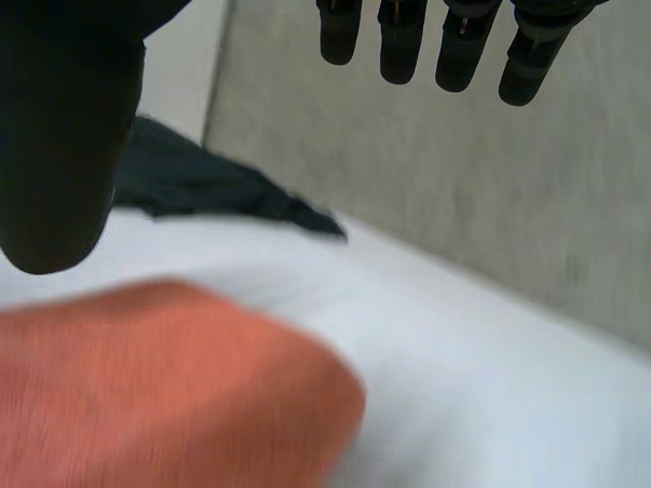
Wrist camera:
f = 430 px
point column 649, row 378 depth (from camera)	0.501 metres
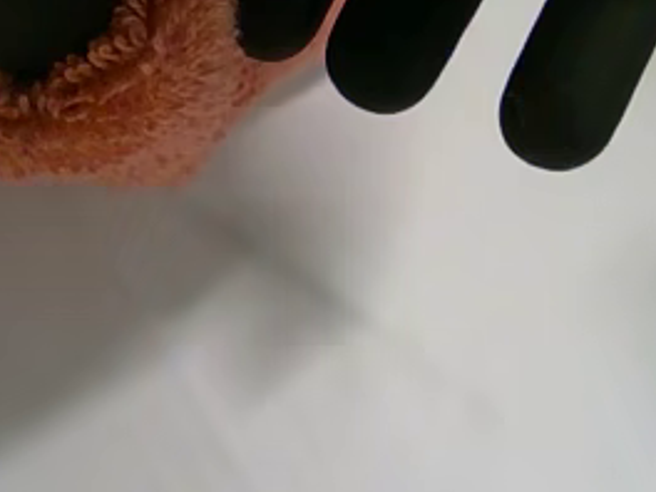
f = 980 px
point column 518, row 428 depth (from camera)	0.209 metres
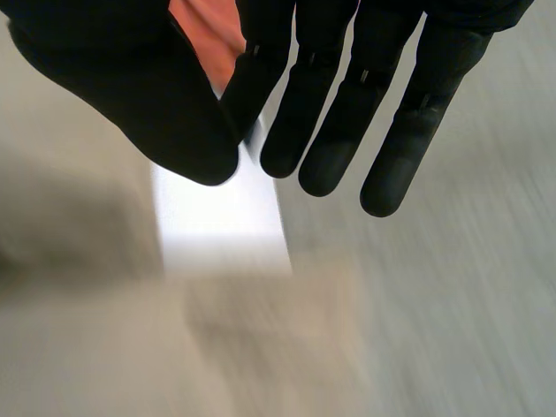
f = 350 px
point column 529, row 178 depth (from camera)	0.552 metres
